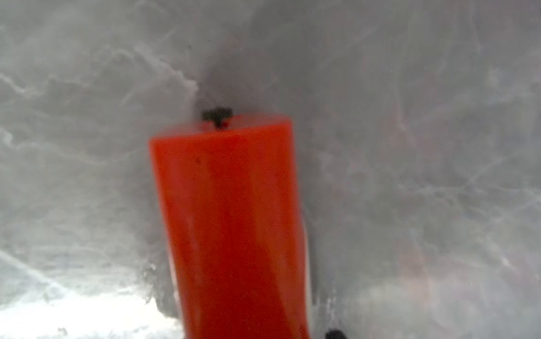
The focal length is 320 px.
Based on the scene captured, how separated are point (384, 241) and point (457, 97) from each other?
4.7 cm

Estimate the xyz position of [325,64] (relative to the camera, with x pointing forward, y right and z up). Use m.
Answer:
(0.091, 0.015, 0.027)

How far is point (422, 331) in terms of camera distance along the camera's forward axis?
12.0 cm

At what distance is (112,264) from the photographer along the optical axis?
0.305ft

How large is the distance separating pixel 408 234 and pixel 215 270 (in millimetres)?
70

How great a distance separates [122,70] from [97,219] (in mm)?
40

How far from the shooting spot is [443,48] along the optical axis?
96 millimetres

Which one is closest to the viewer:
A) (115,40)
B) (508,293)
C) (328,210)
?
(115,40)

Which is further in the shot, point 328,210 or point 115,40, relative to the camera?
point 328,210

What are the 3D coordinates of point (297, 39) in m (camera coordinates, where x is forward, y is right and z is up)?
(0.088, 0.007, 0.033)

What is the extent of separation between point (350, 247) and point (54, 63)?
0.10 m

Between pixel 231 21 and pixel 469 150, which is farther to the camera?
pixel 469 150

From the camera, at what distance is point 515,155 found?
0.357 feet

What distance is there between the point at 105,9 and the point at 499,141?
0.12 meters

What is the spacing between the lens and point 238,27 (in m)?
0.08

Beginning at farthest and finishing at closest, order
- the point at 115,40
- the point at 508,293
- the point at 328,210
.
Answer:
the point at 508,293
the point at 328,210
the point at 115,40

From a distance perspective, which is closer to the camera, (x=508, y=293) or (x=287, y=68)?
(x=287, y=68)

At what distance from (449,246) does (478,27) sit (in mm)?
65

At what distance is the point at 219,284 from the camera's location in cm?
6.9

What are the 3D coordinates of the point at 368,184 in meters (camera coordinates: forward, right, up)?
(0.102, 0.030, -0.004)

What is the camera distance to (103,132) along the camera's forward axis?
0.08 metres

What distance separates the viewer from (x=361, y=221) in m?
0.10

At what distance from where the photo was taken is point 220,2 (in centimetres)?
8.2
